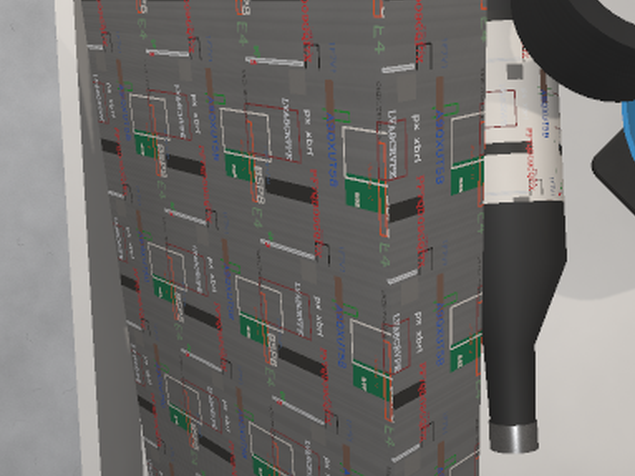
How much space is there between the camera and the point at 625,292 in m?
0.525

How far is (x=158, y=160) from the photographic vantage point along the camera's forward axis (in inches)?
15.56

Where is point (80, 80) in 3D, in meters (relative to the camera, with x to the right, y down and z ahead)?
(-0.141, -0.094, 0.501)

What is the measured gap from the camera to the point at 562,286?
53.0cm

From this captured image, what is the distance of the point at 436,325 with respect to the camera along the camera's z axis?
31.7 centimetres

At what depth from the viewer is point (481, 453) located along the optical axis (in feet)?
1.755

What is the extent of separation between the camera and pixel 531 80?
1.522 ft

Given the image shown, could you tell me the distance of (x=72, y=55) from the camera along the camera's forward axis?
0.498 meters

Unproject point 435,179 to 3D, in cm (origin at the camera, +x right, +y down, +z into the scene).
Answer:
(4.3, -2.1, 29.8)

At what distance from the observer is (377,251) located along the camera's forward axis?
0.965 ft

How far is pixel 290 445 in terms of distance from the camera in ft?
1.211

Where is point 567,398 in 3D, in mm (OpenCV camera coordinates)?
(167, 107, 528)
